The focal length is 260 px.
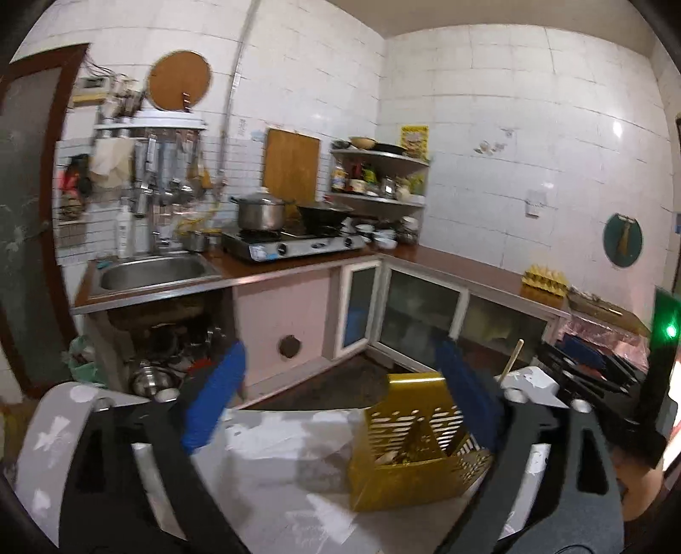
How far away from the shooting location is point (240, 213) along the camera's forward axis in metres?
1.113

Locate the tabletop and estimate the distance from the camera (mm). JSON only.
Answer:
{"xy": [272, 468], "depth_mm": 259}

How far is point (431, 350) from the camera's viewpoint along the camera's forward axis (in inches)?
56.33

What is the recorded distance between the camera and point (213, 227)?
51.96 inches

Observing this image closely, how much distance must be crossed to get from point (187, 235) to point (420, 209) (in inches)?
63.78

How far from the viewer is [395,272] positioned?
151.6cm

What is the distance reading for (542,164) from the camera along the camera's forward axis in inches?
48.45

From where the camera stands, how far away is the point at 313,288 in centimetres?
130.3

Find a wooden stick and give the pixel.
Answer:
[511, 360]

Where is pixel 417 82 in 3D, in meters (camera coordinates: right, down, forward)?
(0.638, -1.572, 1.706)

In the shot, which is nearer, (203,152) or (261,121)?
(203,152)

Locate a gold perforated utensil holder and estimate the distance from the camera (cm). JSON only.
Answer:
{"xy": [415, 438], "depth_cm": 26.2}

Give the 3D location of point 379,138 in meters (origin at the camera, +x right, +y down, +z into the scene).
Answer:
(0.335, -1.155, 2.068)

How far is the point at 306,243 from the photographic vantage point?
119.4 cm

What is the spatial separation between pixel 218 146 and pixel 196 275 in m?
0.766

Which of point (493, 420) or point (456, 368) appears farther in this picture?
point (456, 368)

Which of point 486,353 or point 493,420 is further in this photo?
point 486,353

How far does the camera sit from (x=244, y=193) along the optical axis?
1.402 metres

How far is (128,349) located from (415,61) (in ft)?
9.626

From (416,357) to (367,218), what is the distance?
45.28 inches
